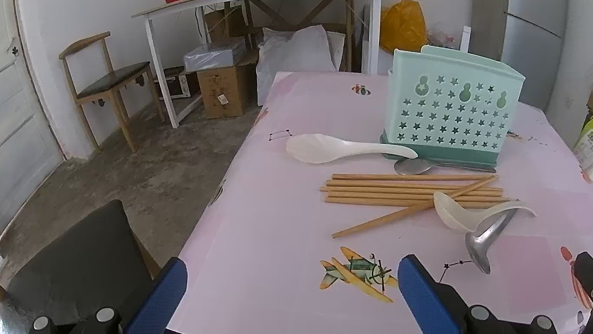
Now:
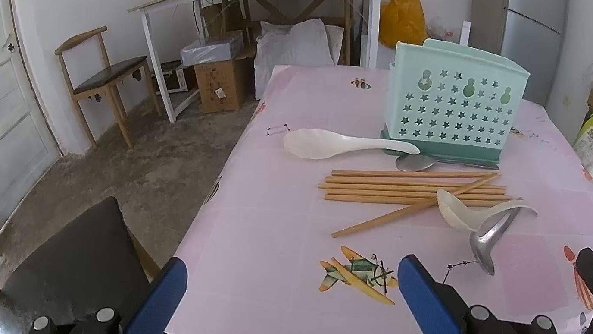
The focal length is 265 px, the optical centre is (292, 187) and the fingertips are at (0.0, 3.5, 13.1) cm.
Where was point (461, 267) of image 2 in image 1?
[457, 267]
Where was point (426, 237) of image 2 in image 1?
[425, 238]
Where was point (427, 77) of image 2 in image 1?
[424, 83]
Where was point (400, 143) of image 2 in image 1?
[398, 147]
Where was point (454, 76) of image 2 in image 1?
[450, 81]
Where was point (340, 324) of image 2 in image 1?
[340, 321]
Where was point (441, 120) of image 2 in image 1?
[438, 125]
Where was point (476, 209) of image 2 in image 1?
[473, 210]
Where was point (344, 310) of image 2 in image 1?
[344, 308]
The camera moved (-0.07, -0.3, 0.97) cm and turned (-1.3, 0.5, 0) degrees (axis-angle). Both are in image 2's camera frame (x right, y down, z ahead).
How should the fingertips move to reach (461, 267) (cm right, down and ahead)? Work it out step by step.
In image 1: (457, 267)
Lens distortion: too large to triangulate
Depth by eye: about 19.4 cm
Right of the camera: about 15.1 cm
Down from the camera: about 7.2 cm
From the fingertips = (right, down, depth) - fingertips = (15.1, 7.2, 19.4) - (0.0, 3.5, 13.1) = (15.1, 3.7, 6.3) cm
If I closed now, would that point be between the fingertips? no
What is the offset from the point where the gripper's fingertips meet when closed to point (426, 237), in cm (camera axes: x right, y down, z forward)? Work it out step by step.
In image 1: (425, 238)
Lens distortion: too large to triangulate
Depth by eye: about 22.3 cm
Right of the camera: about 12.6 cm
Down from the camera: about 4.7 cm
From the fingertips = (right, down, depth) - fingertips = (12.6, 4.7, 22.3) - (0.0, 3.5, 13.1) = (12.6, 1.2, 9.2) cm
If I closed now, would that point be between the fingertips? no
